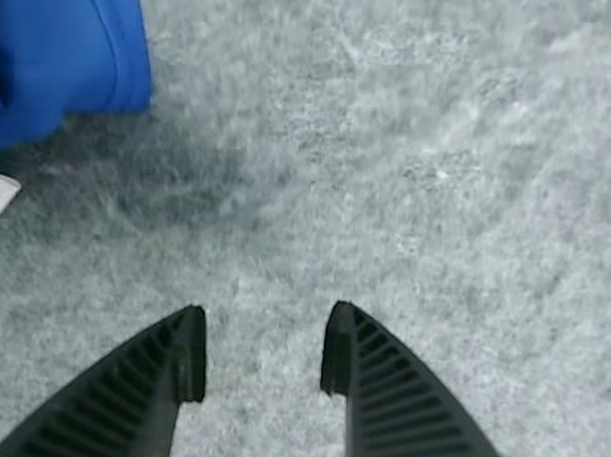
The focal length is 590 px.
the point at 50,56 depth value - 4.8 inches
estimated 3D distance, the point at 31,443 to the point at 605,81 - 5.9 inches
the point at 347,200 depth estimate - 6.1 inches
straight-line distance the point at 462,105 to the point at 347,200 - 1.5 inches
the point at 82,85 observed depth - 5.0 inches
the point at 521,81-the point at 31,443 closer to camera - the point at 31,443
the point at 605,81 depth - 6.0 inches
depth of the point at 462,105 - 6.0 inches
